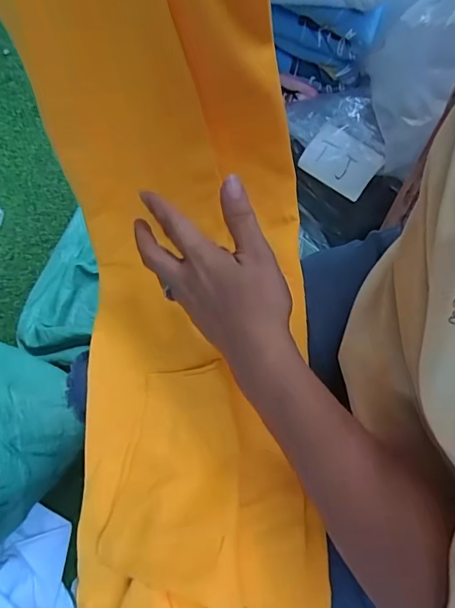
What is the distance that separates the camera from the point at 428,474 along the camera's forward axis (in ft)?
0.772

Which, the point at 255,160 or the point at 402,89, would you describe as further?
the point at 402,89

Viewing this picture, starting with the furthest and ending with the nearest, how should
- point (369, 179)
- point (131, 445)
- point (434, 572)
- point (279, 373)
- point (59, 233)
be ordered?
point (59, 233)
point (369, 179)
point (131, 445)
point (279, 373)
point (434, 572)

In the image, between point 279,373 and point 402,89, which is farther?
point 402,89

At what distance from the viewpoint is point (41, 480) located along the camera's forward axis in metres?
0.630

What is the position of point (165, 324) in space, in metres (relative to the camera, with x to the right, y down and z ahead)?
(-0.057, 0.020, 0.406)

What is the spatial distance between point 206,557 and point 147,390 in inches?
5.47

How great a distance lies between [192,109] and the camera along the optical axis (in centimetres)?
35.7

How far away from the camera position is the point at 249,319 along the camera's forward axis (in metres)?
0.279

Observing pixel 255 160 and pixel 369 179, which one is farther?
pixel 369 179

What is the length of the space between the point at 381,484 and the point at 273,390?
7.8cm

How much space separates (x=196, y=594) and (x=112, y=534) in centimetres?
8.8

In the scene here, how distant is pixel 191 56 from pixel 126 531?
362mm

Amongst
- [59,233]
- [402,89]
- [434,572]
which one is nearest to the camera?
[434,572]

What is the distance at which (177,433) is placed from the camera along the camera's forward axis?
1.199ft

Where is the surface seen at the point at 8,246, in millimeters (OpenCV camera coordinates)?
(-464, -118, 936)

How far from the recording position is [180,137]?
1.244 ft

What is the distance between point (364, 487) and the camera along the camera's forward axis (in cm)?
23.6

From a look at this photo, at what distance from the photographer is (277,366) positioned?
27.4 cm

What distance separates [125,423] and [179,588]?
0.441ft

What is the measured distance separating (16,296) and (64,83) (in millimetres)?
661

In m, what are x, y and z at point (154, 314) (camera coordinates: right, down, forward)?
(-0.068, 0.011, 0.412)

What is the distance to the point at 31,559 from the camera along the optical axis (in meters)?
0.718
